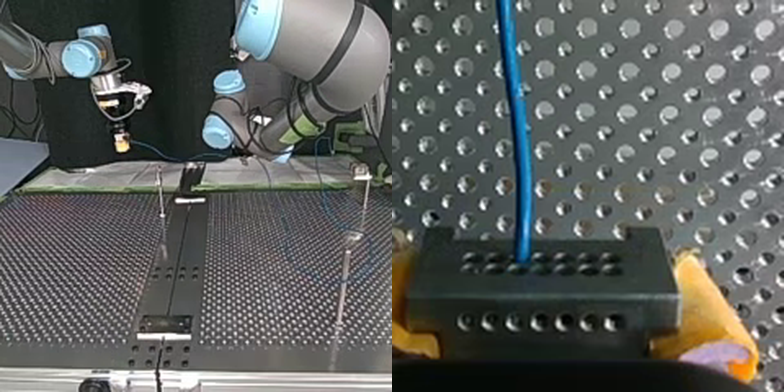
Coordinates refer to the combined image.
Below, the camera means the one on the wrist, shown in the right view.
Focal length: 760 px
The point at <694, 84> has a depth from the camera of 360 mm.
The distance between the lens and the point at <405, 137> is 380 mm.
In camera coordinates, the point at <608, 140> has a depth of 371 mm.
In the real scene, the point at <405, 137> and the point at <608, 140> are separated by 102 mm, point to point.
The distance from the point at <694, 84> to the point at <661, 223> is 71 mm.
